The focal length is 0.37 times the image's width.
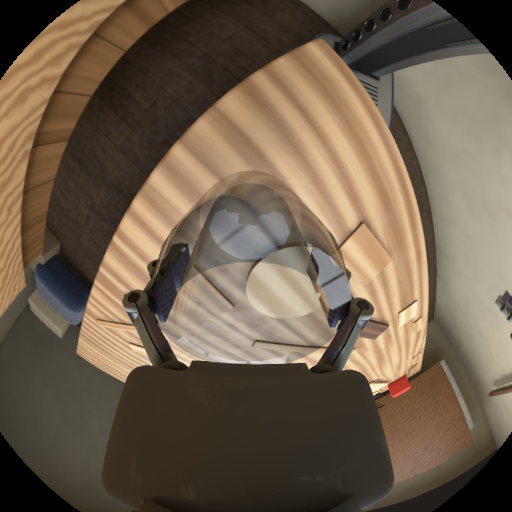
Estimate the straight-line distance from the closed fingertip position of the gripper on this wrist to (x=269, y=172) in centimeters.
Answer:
15.2

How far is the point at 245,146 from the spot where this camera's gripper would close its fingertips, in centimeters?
16.4

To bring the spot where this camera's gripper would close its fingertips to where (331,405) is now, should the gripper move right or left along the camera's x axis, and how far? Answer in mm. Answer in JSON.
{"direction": "right", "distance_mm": 24}

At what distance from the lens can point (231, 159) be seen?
0.730ft

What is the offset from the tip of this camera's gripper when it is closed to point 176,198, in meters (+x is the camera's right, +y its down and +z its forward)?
(-0.110, -0.088, 0.106)

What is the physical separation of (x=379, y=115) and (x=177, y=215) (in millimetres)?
348

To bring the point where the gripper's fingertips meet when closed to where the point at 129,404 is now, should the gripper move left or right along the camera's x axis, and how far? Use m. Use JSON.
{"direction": "left", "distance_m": 0.028}

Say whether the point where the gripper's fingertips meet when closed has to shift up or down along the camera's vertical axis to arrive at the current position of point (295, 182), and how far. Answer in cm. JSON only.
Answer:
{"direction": "up", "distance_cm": 10.6}

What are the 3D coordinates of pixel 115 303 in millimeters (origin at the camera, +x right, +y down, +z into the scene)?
(-344, 116, 358)

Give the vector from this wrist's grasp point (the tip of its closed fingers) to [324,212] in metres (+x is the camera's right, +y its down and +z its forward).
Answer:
(0.109, -0.071, 0.127)

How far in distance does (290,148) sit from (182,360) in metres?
0.614

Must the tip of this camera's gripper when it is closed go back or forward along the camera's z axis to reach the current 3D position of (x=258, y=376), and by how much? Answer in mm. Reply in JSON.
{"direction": "back", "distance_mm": 93}

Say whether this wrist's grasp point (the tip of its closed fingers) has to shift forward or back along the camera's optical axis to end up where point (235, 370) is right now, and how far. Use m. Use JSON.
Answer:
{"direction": "back", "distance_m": 0.091}

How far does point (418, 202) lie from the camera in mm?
967

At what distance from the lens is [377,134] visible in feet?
0.651

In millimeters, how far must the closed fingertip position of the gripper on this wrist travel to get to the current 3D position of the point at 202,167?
165

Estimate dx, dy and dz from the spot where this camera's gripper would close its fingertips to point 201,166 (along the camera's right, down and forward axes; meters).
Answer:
(-0.069, -0.125, 0.085)

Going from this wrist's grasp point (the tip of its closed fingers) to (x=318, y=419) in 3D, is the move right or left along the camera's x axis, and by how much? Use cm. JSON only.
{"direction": "right", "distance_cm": 2.0}

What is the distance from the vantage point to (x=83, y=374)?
4.284ft
